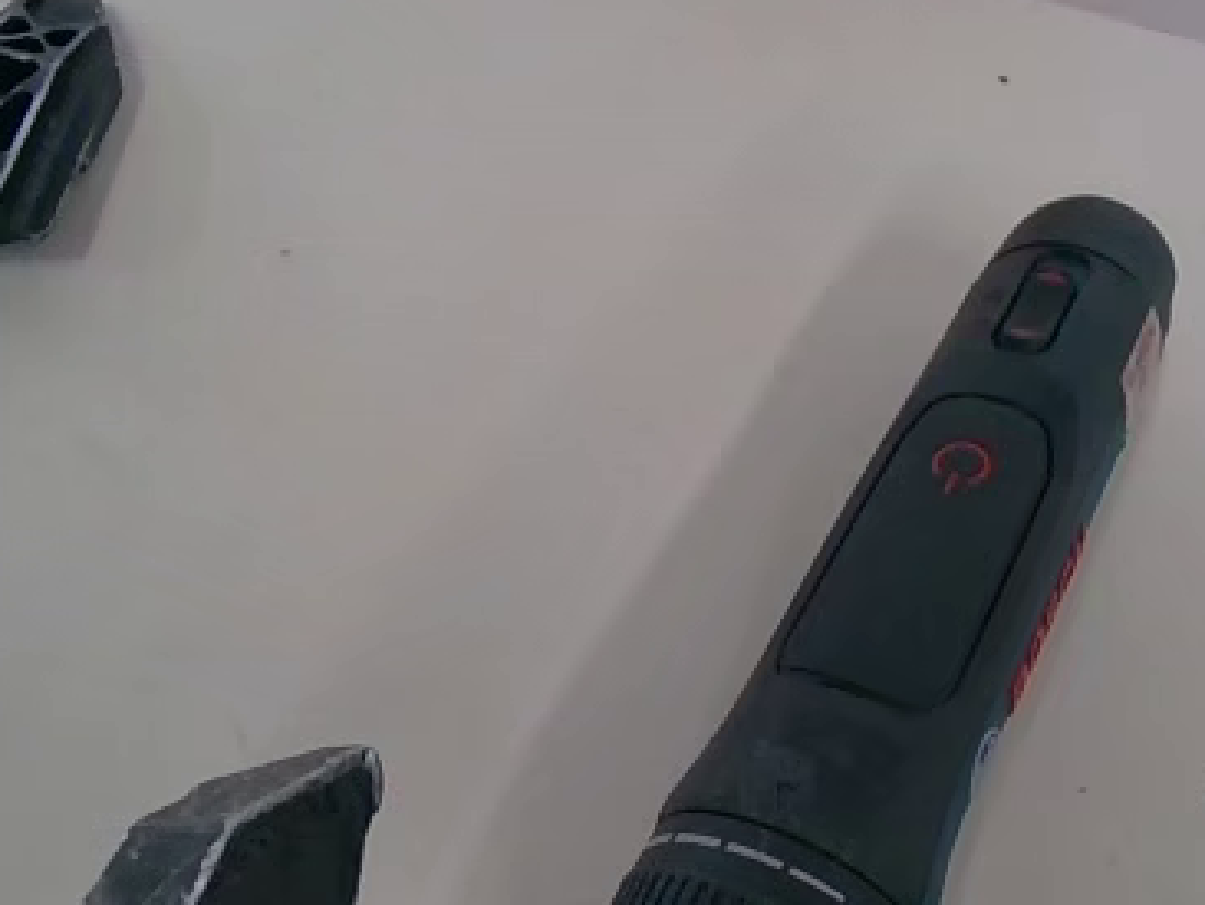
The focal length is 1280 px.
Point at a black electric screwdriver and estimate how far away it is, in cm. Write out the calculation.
Position in the image: (893, 771)
Edges: (732, 712), (958, 825)
Apparent size = √((958 - 732)² + (825 - 712)²) = 253 px
Real size ≈ 2.9 cm
Depth = focal length · real size / apparent size = 1280 · 2.9 / 253 = 14.7 cm
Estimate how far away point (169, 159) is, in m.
0.22
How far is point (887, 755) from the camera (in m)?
0.15
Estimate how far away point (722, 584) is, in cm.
19.2
